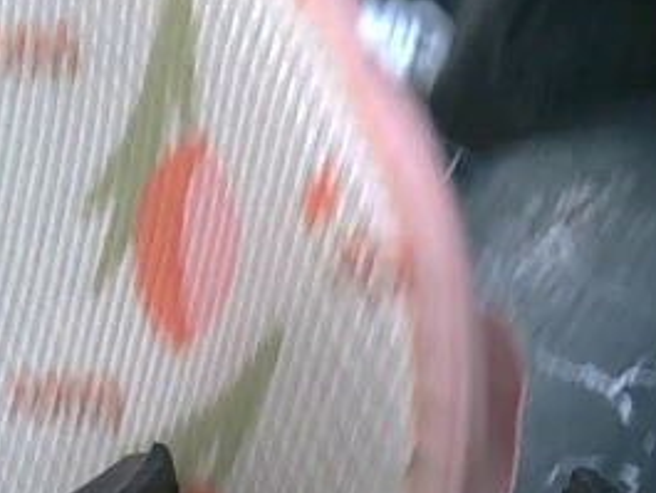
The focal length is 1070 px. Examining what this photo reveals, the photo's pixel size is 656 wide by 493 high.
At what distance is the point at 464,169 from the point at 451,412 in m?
0.120

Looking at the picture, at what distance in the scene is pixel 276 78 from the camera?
5.68 inches

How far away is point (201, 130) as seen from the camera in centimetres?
15.2

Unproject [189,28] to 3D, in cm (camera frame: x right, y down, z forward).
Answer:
(-1.9, -3.0, 15.3)

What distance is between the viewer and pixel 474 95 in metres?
0.140

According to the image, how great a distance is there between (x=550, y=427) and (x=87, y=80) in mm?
136

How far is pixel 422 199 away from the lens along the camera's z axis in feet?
0.443

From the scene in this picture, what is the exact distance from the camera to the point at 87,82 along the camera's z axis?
163 millimetres

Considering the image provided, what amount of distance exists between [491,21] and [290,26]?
28mm

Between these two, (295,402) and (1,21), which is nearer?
(295,402)

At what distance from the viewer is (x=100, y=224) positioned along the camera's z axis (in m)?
0.163

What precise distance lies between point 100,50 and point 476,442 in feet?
0.260

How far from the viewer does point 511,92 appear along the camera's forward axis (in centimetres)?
13.8

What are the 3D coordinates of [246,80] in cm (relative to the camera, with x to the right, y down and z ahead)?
(-1.1, -2.2, 14.7)

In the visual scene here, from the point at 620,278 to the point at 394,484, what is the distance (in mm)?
132

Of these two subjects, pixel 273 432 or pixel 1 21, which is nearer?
pixel 273 432

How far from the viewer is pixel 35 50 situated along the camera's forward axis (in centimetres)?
16.6

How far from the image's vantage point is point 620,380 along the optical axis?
0.803 feet

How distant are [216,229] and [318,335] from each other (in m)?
0.023

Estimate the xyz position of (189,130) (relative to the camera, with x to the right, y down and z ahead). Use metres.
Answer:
(-0.019, -0.016, 0.153)
